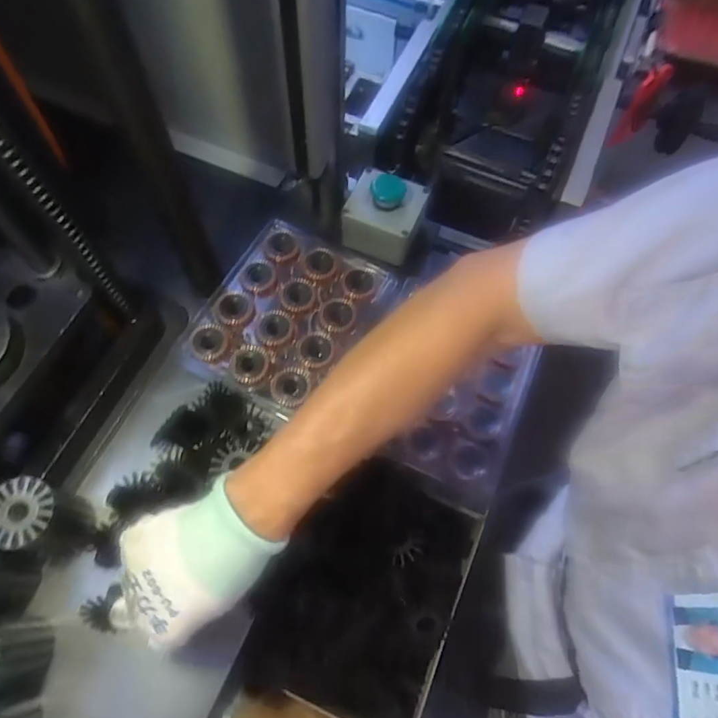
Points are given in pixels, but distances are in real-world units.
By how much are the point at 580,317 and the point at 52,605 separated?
48.6 cm

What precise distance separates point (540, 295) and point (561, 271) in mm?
17

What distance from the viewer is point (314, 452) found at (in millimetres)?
341

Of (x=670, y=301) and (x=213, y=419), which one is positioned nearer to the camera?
(x=670, y=301)

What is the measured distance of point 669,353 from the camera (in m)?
0.260

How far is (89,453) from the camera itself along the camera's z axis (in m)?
0.512

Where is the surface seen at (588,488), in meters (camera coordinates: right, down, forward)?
(0.156, 0.088, 0.354)

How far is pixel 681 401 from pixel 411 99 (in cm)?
52.8

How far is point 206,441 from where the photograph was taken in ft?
1.683

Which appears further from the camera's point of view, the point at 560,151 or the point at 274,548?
the point at 560,151

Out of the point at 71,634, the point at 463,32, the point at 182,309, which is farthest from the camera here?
the point at 463,32

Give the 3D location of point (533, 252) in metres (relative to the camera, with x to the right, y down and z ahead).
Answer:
(0.104, -0.063, 0.309)

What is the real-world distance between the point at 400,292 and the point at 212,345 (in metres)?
0.201

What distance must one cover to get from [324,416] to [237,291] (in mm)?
246

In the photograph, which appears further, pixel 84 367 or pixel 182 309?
pixel 182 309

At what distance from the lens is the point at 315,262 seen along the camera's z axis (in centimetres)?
53.8

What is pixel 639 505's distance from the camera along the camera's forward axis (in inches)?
12.21

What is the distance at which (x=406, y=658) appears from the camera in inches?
18.53

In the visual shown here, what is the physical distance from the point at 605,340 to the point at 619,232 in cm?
5.8

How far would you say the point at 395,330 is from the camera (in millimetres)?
338

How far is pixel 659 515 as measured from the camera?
29.4 centimetres

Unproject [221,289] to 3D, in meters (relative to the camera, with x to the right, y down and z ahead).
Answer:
(-0.152, -0.077, 0.577)

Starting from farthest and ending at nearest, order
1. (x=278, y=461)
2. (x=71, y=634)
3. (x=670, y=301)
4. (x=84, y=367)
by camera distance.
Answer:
(x=84, y=367) > (x=71, y=634) > (x=278, y=461) > (x=670, y=301)
